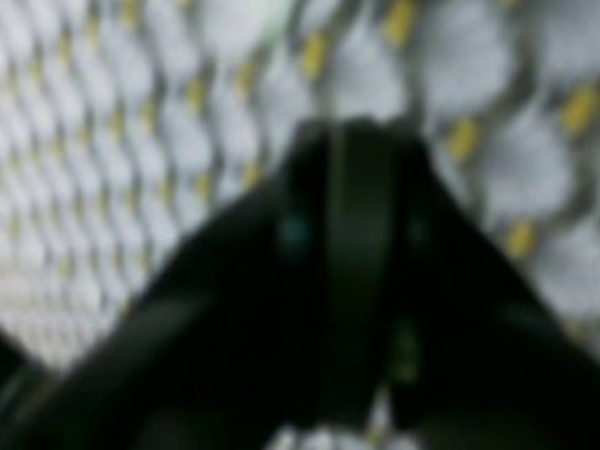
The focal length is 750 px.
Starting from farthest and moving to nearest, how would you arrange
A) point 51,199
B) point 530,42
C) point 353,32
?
point 51,199 → point 353,32 → point 530,42

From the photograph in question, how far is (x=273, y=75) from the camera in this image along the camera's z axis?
18.0 centimetres

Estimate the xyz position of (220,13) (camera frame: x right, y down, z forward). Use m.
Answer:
(-0.019, -0.050, 0.179)

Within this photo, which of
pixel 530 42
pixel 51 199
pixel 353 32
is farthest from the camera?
pixel 51 199

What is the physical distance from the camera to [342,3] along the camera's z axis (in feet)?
0.502

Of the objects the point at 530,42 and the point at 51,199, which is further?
the point at 51,199

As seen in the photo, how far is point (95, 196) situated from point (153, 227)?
3.1cm

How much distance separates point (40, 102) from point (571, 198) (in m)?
0.194

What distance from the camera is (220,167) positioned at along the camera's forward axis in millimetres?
221

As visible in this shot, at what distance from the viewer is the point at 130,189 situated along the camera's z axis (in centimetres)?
26.9

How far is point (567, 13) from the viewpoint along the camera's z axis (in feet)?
0.403

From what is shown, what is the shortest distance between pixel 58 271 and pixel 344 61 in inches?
10.17

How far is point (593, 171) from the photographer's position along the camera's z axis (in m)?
0.139

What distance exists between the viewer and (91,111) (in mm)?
250

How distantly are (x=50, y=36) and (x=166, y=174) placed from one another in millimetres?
55

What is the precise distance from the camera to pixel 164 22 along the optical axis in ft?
0.639

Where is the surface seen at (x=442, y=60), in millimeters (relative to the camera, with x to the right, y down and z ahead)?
(28, -32, 146)

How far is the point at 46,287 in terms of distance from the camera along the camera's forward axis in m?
0.410

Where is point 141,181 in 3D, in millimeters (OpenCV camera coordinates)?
(-54, -15, 261)

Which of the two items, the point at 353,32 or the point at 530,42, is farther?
the point at 353,32

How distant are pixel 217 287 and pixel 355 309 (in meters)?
0.021

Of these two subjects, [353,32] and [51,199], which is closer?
[353,32]

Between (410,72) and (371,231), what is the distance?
0.224 feet
